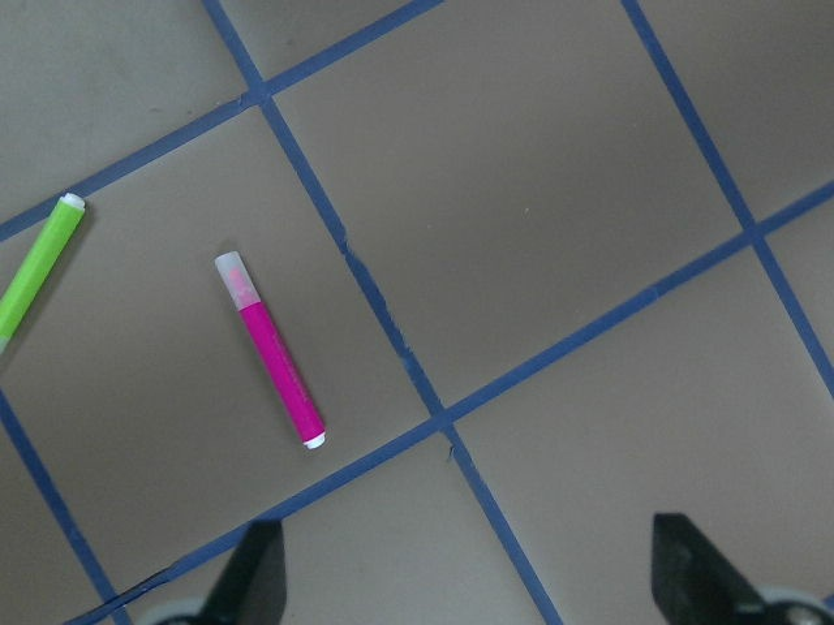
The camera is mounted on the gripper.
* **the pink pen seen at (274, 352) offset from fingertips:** Left 10 cm, up 1 cm, forward 22 cm.
